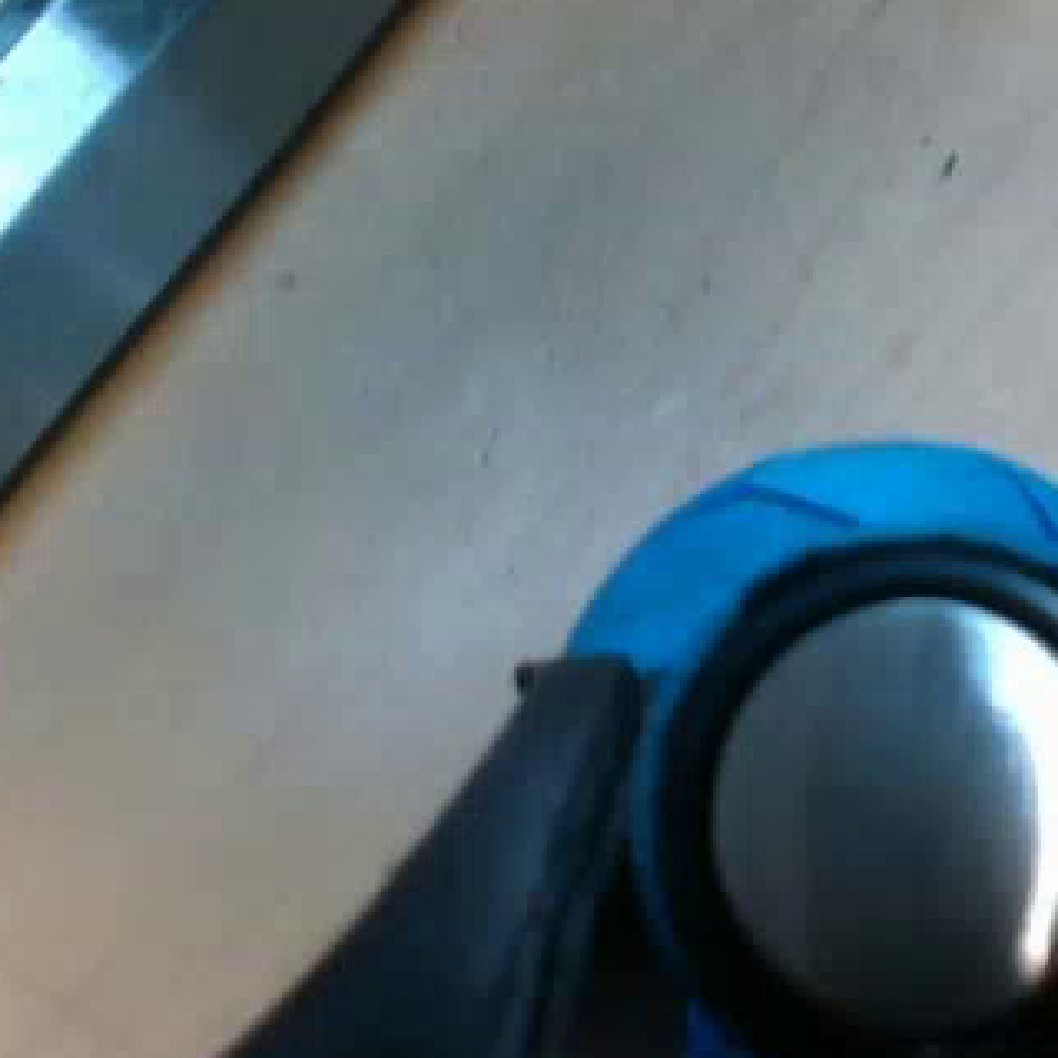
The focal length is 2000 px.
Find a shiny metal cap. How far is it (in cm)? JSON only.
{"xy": [920, 804], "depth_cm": 8.5}
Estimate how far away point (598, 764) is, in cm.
10.2
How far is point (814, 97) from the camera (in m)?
0.27
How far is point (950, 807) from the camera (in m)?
0.09
